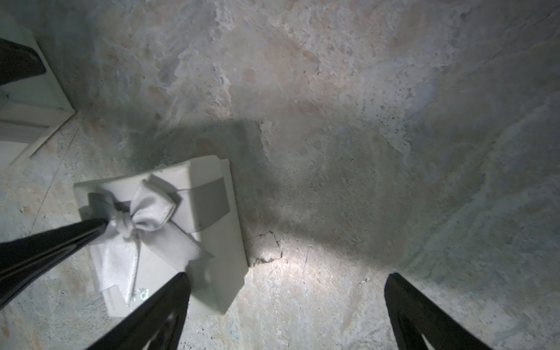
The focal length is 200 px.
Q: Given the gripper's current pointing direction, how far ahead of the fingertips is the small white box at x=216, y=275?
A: 6 mm
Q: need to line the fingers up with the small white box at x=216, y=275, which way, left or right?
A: Left
